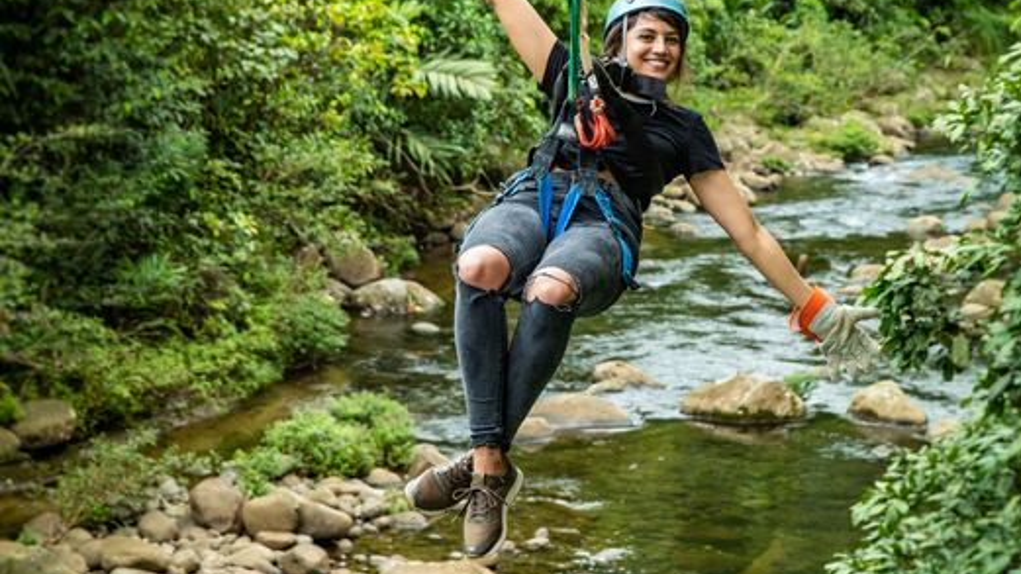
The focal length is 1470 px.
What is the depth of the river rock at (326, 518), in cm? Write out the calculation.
Edge pixels: (299, 508), (351, 529)
Physical size: about 33.4 cm
Size in the image = sqrt((351 - 299)^2 + (529 - 508)^2) = 56 px
Distance from the camera = focal length * physical size / size in the image = 1470 * 33.4 / 56 = 876.8 cm
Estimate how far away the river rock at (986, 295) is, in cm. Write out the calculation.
Edge pixels: (963, 300), (1001, 300)
Physical size: about 35.1 cm
Size in the image = 1001 - 963 = 38 px
Distance from the camera = focal length * physical size / size in the image = 1470 * 35.1 / 38 = 1357.8 cm
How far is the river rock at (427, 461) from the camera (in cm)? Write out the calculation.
Edge pixels: (408, 478), (450, 458)
Physical size: about 30.7 cm
Size in the image = sqrt((450 - 408)^2 + (478 - 458)^2) = 47 px
Distance from the camera = focal length * physical size / size in the image = 1470 * 30.7 / 47 = 960.2 cm
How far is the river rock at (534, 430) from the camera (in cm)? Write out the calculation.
Edge pixels: (518, 430), (555, 430)
Physical size: about 26.6 cm
Size in the image = 555 - 518 = 37 px
Distance from the camera = focal length * physical size / size in the image = 1470 * 26.6 / 37 = 1056.8 cm
